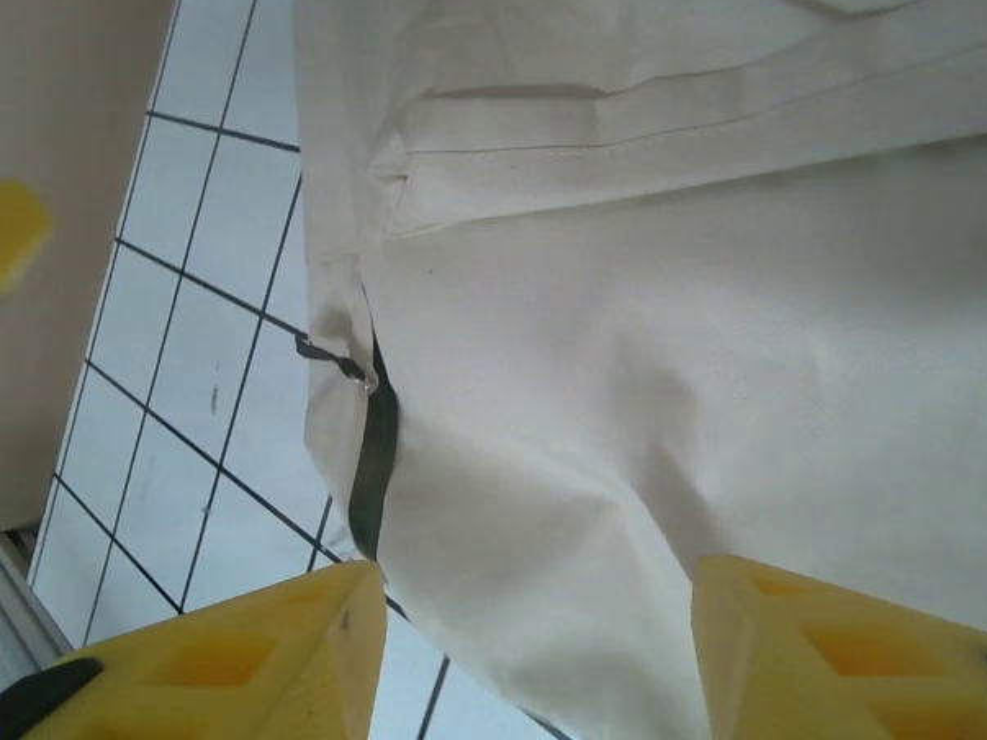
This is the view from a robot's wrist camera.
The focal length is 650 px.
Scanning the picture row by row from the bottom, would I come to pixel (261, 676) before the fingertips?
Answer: Yes.
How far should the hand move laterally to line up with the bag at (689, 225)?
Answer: The left/right displacement of the bag relative to the tool tip is 4.5 cm to the right.
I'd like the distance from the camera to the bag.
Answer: The distance from the camera to the bag is 18.3 cm.
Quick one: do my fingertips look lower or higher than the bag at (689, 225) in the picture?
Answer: The fingertips are lower in the picture.
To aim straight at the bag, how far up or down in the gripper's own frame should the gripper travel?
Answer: On the wrist cam picture, the bag is away from where the fingers aim, vertically, by 2.3 cm up.
